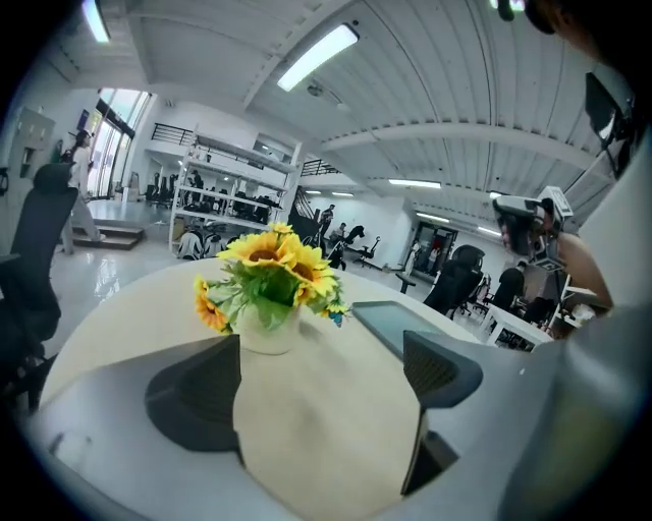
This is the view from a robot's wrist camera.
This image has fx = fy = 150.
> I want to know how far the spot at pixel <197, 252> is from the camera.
about 1807 millimeters
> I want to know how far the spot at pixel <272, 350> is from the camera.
about 195 millimeters
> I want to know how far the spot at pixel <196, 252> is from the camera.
about 1793 millimeters
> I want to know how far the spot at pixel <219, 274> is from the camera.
about 387 millimeters
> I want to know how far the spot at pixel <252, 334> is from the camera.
about 180 millimeters
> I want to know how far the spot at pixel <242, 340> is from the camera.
about 186 millimeters
